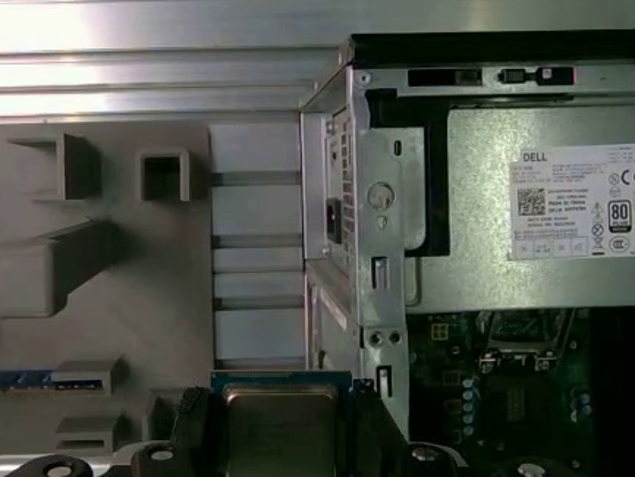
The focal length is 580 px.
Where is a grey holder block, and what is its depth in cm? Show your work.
Position in the image: (31, 275)
Endpoints: (42, 237), (60, 308)
Apparent size = sqrt((60 - 42)^2 + (308 - 237)^2) = 73 px
Physical size ≈ 2.9 cm
Depth = focal length * physical size / apparent size = 580 * 2.9 / 73 = 23.0 cm
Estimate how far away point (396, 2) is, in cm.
37.4
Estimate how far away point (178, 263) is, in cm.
36.6
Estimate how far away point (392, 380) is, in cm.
20.1
